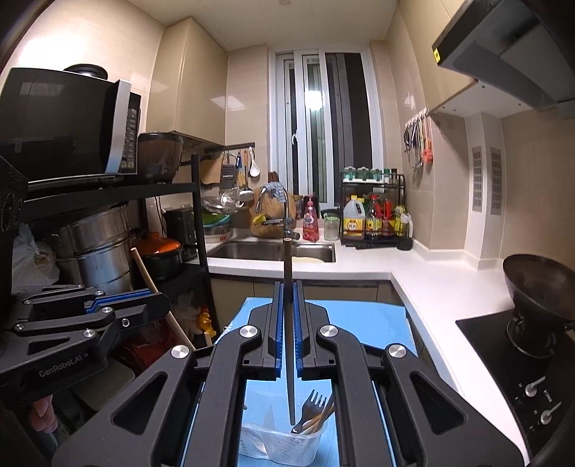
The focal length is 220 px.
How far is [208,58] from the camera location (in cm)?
99.6

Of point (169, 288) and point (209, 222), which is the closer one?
point (169, 288)

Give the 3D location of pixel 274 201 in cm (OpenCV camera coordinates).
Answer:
(-7.1, -18.7, 121.9)

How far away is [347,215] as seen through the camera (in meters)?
1.211

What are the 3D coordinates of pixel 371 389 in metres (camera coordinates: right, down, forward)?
(0.024, 0.044, 0.048)

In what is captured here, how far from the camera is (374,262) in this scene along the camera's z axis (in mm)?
941

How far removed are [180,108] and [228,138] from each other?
1.816 ft

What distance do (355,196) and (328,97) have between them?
0.756 m

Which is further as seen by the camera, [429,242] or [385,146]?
[385,146]

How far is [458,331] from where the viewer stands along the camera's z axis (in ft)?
1.289

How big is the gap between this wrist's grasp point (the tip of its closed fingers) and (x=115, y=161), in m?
0.551

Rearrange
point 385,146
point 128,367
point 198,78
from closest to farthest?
1. point 128,367
2. point 198,78
3. point 385,146

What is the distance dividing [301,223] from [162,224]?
829mm

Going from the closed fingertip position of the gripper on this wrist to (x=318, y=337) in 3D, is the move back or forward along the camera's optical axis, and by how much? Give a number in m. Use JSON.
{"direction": "back", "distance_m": 0.055}

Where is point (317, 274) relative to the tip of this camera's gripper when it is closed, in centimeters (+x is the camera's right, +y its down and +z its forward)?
(12.0, 12.1, 75.0)

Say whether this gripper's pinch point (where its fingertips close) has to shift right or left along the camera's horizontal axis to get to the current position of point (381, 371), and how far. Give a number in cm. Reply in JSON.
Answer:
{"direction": "right", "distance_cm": 3.1}

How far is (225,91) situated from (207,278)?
4.280ft

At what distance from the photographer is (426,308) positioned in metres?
0.527

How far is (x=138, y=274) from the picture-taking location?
0.659 meters

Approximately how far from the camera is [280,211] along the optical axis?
126.7 cm

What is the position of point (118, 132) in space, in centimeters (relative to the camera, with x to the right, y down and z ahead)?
(-41.1, -25.0, 37.6)

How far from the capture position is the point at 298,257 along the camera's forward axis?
48.74 inches

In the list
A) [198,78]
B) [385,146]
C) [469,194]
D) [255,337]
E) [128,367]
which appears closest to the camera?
[255,337]

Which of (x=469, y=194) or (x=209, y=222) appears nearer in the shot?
(x=469, y=194)

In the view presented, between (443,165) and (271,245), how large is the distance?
105.5 centimetres

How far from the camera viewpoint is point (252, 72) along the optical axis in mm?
1267

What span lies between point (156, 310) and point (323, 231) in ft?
4.336
